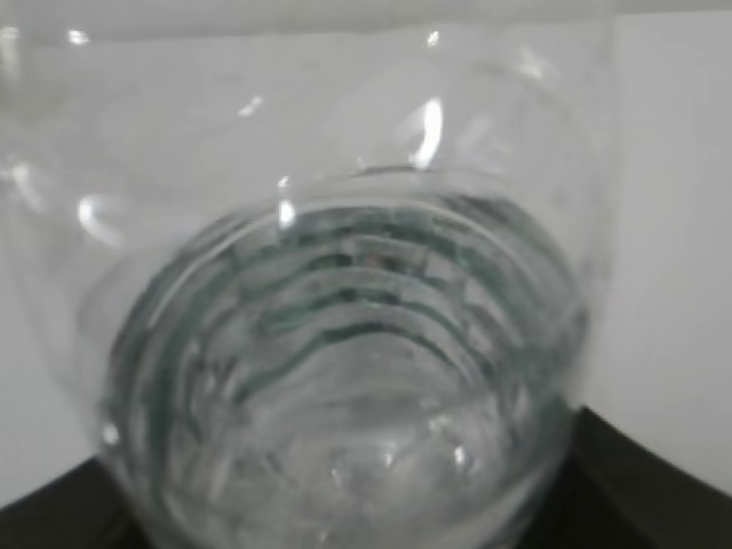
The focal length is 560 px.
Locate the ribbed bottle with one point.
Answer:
[344,310]

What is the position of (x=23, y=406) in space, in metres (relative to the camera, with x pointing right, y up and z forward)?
(-0.122, -0.054, 0.201)

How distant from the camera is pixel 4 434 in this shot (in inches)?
7.58

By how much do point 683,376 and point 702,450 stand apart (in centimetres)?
2.1

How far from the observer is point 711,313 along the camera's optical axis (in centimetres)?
16.7

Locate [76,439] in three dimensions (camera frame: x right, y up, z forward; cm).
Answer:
(-9.5, -6.1, 18.4)

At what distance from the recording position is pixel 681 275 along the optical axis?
18.0cm

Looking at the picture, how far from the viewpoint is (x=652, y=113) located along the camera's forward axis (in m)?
0.253

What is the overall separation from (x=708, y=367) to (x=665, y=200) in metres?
0.076

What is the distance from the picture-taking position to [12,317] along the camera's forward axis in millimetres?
245

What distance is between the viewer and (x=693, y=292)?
0.174 metres

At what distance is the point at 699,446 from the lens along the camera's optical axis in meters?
0.139

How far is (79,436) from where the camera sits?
186 millimetres

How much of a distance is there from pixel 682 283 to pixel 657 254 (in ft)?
0.047
